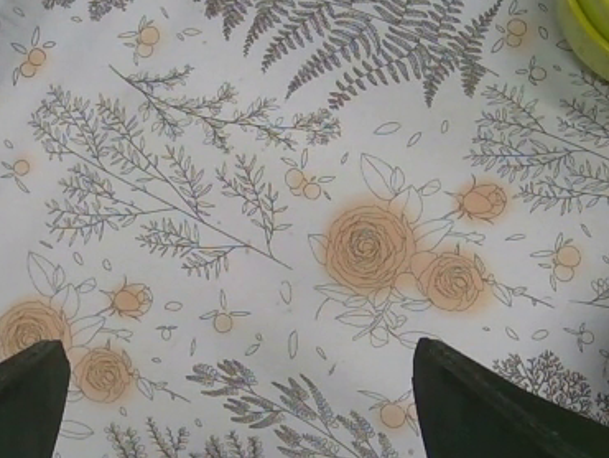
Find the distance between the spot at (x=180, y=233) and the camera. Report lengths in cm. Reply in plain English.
The z-distance from the camera to the spot at (x=180, y=233) is 31.2 centimeters.

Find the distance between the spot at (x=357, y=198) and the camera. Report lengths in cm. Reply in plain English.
The z-distance from the camera to the spot at (x=357, y=198) is 31.0 centimeters.

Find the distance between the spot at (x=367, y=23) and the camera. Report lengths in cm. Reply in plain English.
The z-distance from the camera to the spot at (x=367, y=23) is 32.2 centimeters.

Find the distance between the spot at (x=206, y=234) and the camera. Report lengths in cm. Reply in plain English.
The z-distance from the camera to the spot at (x=206, y=234) is 31.1 centimeters.

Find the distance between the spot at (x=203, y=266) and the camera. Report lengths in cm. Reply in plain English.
The z-distance from the camera to the spot at (x=203, y=266) is 30.9 centimeters.

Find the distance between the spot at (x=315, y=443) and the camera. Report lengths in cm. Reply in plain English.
The z-distance from the camera to the spot at (x=315, y=443) is 29.5 centimeters.

